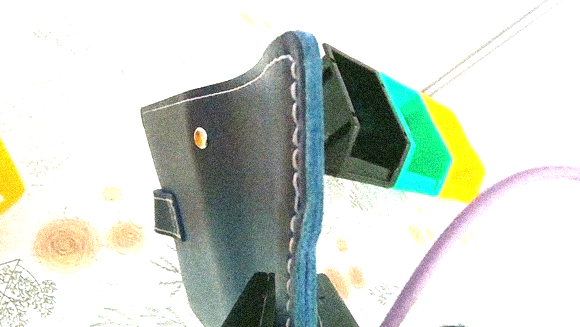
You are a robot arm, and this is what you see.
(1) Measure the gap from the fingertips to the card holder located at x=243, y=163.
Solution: approx 1.3 in
